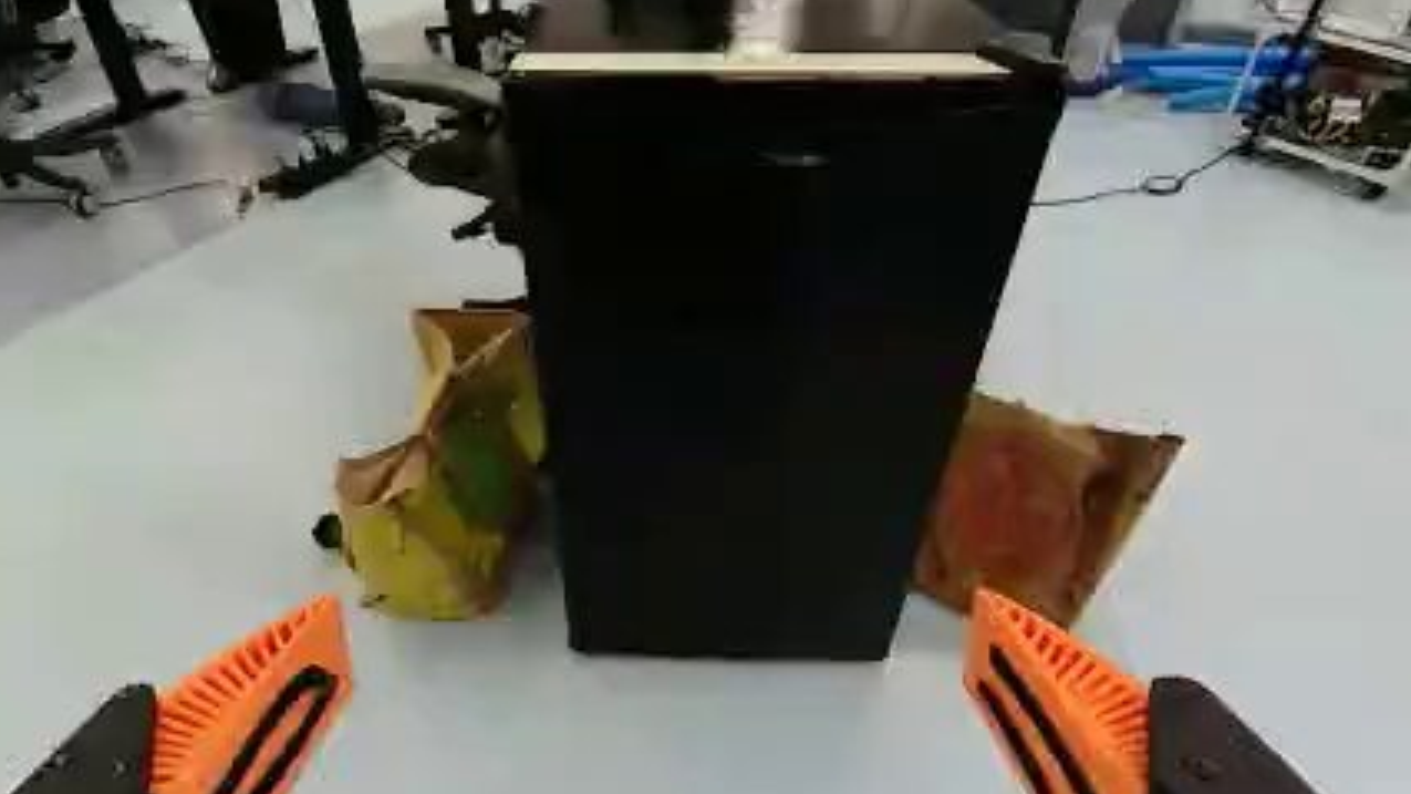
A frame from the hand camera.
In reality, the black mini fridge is 44.3 cm wide.
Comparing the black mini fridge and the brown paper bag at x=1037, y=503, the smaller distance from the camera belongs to the black mini fridge.
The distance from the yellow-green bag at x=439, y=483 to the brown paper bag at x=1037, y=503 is 84.2 cm.
